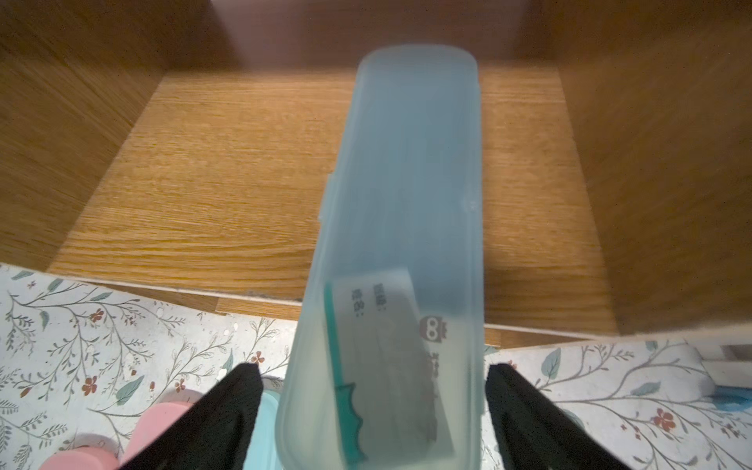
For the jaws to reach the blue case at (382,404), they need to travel 0.3 cm right, 0.5 cm down and 0.4 cm back.
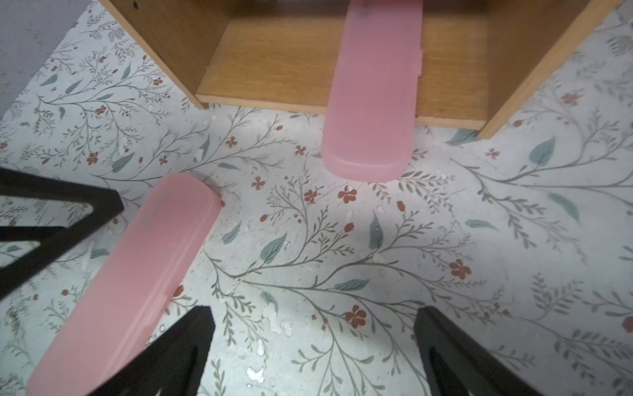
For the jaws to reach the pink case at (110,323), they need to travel 18.1 cm left, 9.5 cm down and 6.4 cm forward.
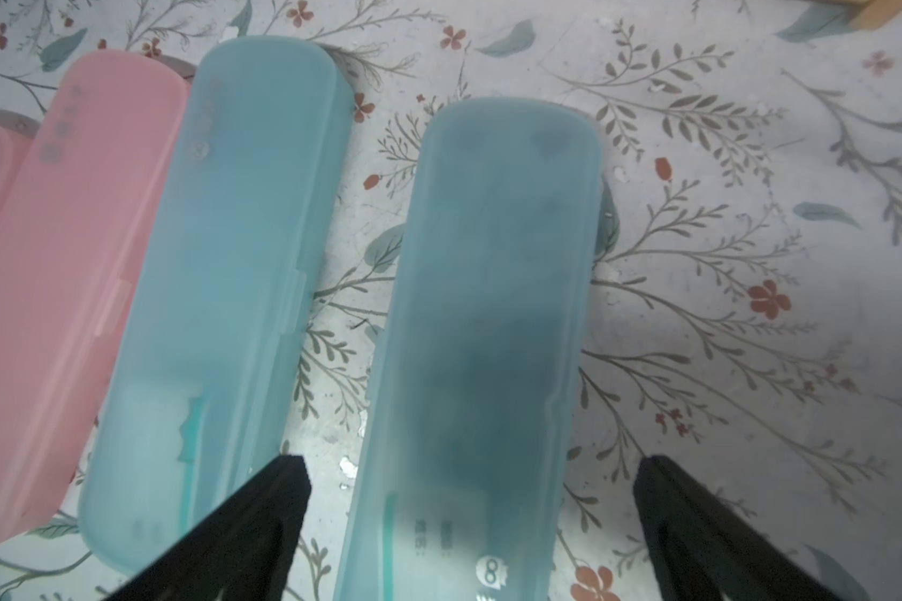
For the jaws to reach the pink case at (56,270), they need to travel 19.4 cm left, 1.6 cm up and 8.6 cm forward.
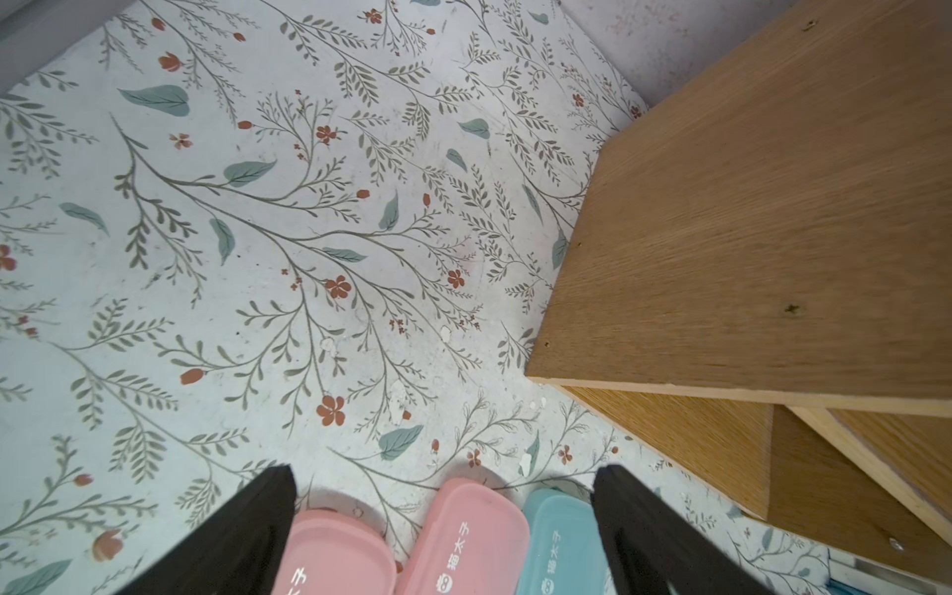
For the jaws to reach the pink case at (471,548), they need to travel 1.1 cm right, 14.4 cm down and 5.9 cm forward.
